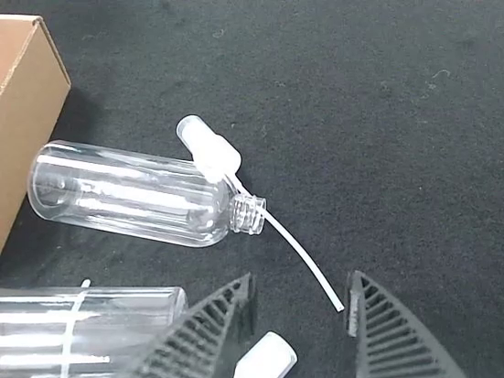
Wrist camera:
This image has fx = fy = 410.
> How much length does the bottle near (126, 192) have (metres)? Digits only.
0.111
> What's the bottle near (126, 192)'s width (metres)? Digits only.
0.041
